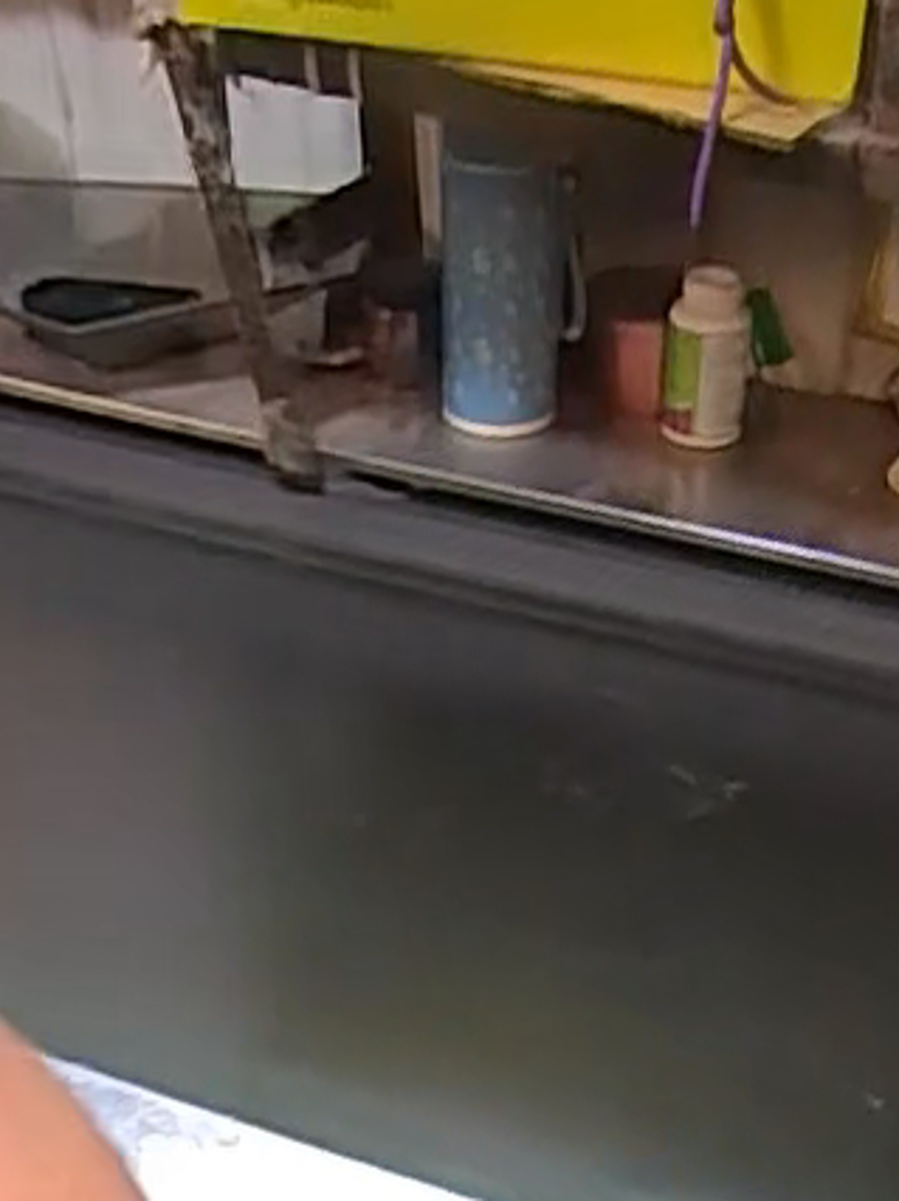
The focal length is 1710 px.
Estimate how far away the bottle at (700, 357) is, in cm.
107.1
